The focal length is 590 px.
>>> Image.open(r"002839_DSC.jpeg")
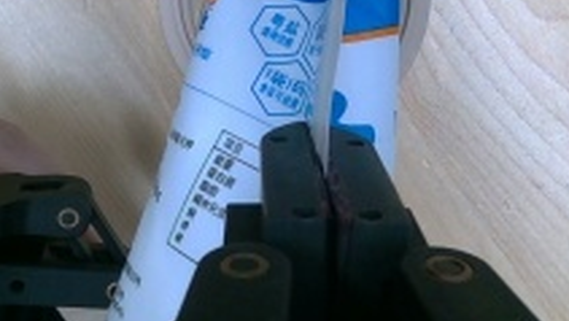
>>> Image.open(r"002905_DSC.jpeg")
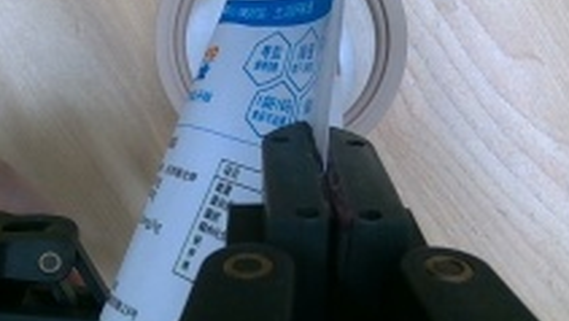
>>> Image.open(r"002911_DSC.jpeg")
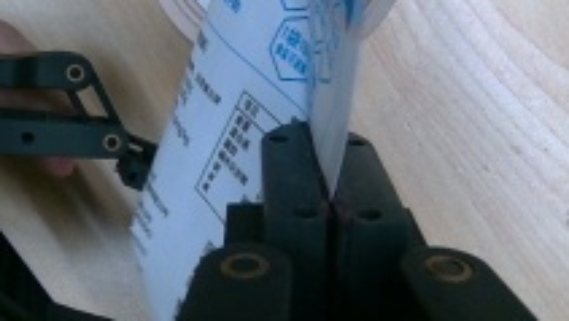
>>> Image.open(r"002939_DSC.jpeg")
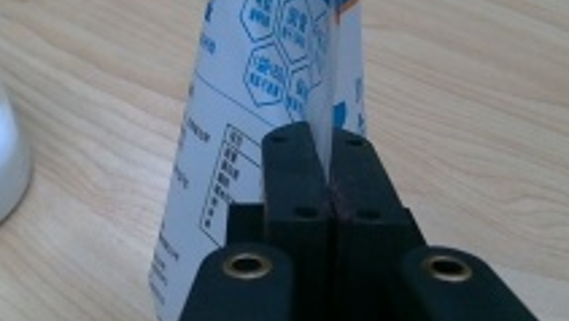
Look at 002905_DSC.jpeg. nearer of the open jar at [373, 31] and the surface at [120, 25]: The open jar at [373, 31].
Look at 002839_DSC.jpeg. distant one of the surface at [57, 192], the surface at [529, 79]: The surface at [529, 79].
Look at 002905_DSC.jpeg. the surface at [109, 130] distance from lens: 26.9 centimetres.
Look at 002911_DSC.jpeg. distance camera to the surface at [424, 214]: 27.3 centimetres.
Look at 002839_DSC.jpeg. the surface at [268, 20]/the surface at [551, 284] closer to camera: The surface at [268, 20].
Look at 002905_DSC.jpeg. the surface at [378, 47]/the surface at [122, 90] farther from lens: The surface at [122, 90].
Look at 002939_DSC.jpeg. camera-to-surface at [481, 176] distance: 27.0 centimetres.
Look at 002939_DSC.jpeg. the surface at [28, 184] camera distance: 25.4 centimetres.
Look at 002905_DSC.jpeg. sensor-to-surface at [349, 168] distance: 9.8 centimetres.
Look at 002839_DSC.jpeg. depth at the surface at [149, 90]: 26.1 centimetres.
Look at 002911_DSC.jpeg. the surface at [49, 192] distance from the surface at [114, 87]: 5.6 centimetres.
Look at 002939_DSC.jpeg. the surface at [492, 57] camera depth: 32.0 centimetres.
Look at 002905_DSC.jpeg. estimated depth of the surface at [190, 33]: 18.3 centimetres.
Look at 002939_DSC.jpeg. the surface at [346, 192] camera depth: 8.7 centimetres.
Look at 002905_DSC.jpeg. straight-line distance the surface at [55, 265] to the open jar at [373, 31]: 11.5 centimetres.
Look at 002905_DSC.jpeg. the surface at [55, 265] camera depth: 13.8 centimetres.
